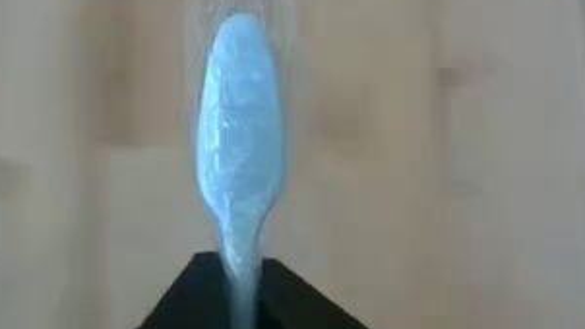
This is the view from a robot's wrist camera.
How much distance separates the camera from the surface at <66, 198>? 0.248 m
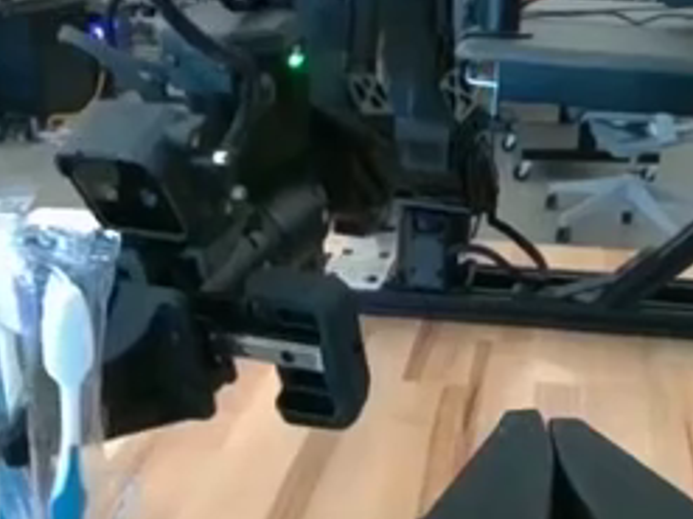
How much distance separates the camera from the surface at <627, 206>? 3.296 m
